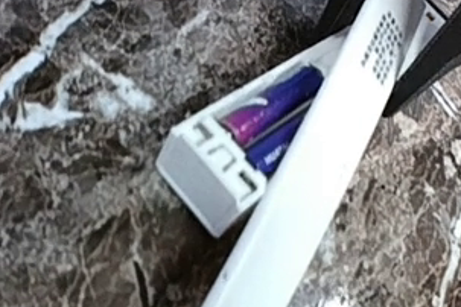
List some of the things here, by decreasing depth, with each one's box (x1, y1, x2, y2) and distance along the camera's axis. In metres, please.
- purple marker: [221, 65, 324, 147], 0.146 m
- purple marker: [245, 103, 309, 176], 0.143 m

